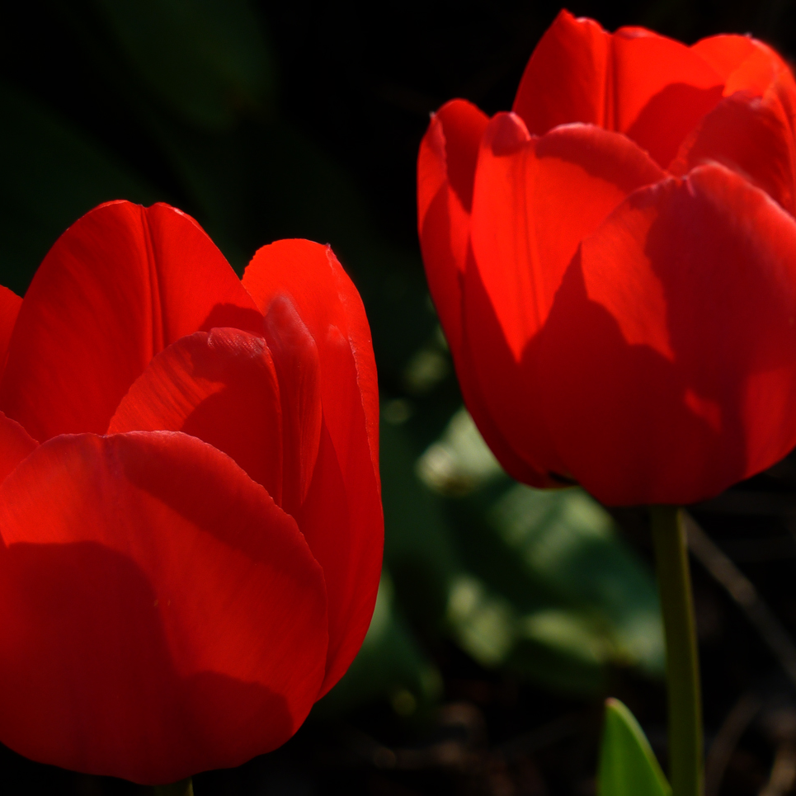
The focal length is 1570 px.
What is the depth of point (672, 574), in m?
0.22
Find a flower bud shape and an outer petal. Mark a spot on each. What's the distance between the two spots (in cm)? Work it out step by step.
Flower bud shape: pixel (635, 265), depth ≈ 20.8 cm
Outer petal: pixel (342, 430), depth ≈ 18.3 cm
Offset across the image ≈ 4.4 cm
Depth offset = 20.8 - 18.3 = 2.5 cm
Distance = √(offset across the image² + depth offset²) = √(4.4² + 2.5²) = 5.1 cm
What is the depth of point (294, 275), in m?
0.19
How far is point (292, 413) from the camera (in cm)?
17.8
